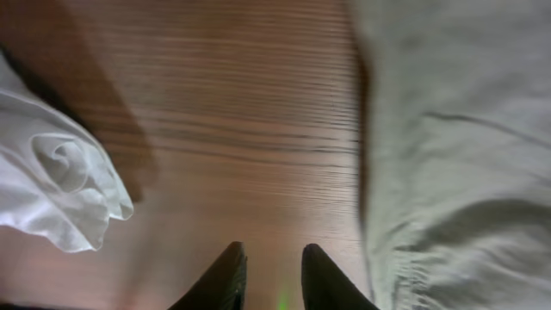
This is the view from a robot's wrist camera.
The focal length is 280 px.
farther object (pixel (327, 268) | pixel (397, 146)) = pixel (397, 146)
farther object (pixel (23, 201) | the khaki garment at (448, 129)) = pixel (23, 201)
farther object (pixel (428, 265) | pixel (387, 32)) = pixel (428, 265)
pixel (46, 113) depth value = 14.5 cm
distance camera to pixel (109, 82) = 14.0 cm
d(the khaki garment at (448, 129), pixel (46, 113)) = 20.2 cm
